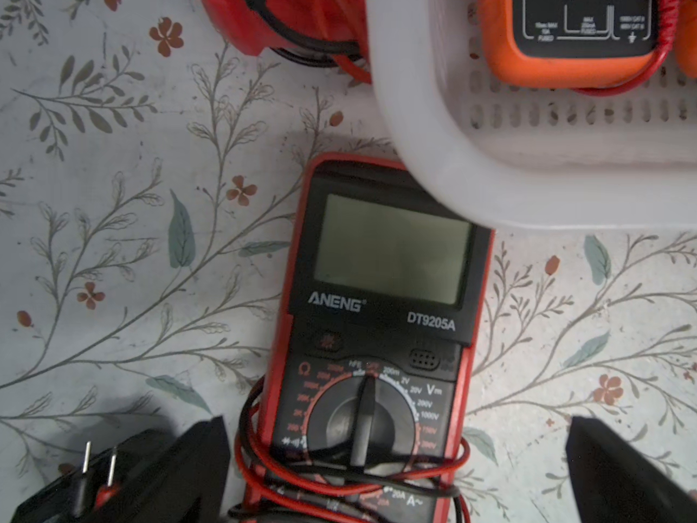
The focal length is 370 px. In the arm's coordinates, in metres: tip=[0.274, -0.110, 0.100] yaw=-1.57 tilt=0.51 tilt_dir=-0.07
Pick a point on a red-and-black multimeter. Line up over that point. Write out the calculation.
Red-and-black multimeter: at (362, 404)
Where the gripper would land: (387, 367)
Offset right in the image ≈ -0.011 m
Offset up in the image ≈ -0.013 m
Image right, in the arm's axes = (cos(yaw), sin(yaw)) = (cos(-1.57), sin(-1.57)) = (0.001, -1.000)
Image up, in the arm's axes = (-sin(yaw), cos(yaw)) = (1.000, 0.001)
Move = offset right × image right + offset up × image up = -0.011 × (0.001, -1.000) + (-0.013) × (1.000, 0.001) = (-0.013, 0.011) m
Goal = tip + move = (0.274, -0.110) + (-0.013, 0.011) = (0.261, -0.099) m
Distance to move = √((-0.013)² + 0.011²) = 0.017 m
Lined up before moving (within 0.02 m)? 0.017 < 0.02, so yes
